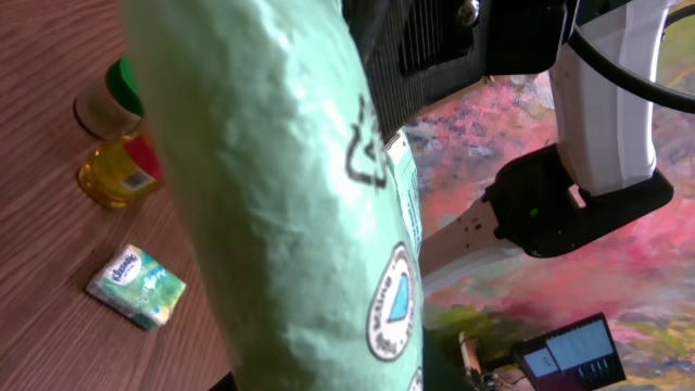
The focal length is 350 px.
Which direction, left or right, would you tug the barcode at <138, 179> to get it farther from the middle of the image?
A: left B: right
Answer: A
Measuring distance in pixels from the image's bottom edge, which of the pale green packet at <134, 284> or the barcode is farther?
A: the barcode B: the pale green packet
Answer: A
